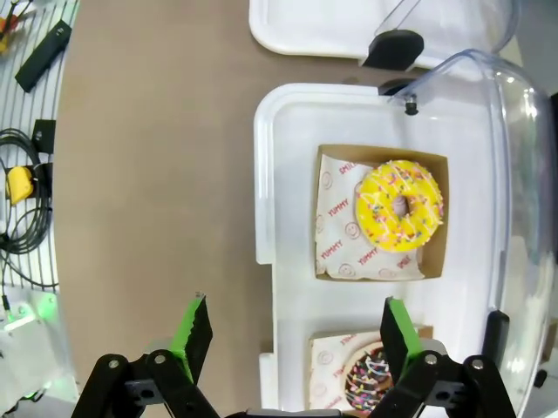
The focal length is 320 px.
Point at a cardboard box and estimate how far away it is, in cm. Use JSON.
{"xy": [359, 154], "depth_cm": 31.0}
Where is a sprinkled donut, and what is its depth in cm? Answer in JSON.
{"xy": [367, 378], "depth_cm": 29.9}
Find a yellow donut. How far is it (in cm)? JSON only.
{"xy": [402, 178], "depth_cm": 29.7}
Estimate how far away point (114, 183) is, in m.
0.32
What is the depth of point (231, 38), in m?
0.32
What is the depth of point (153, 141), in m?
0.32
